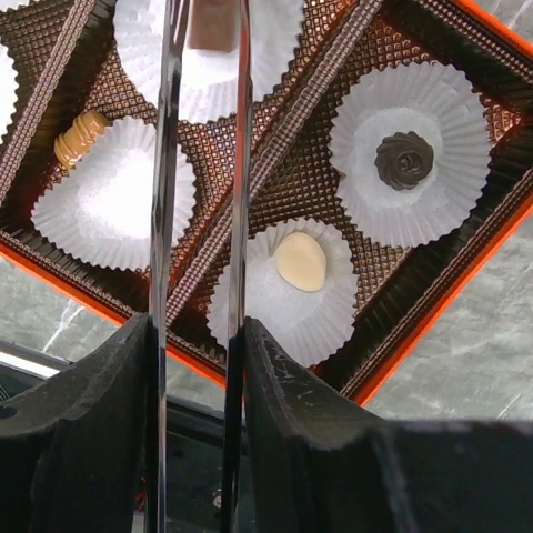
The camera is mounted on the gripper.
(1) If something struck the tray at (64, 56) on its right as seen in the photo, would the tray at (64, 56) move toward the edge or the middle of the frame? Format: JSON
Solution: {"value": "the edge"}
(2) Measured horizontally, which side edge of the photo is a shorter distance from the chocolate at (404, 150): right or left? Format: JSON
Solution: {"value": "right"}
(3) In standard image coordinates, is the x value of the chocolate at (404, 150) less than half the image width? Format: JSON
Solution: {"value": "no"}
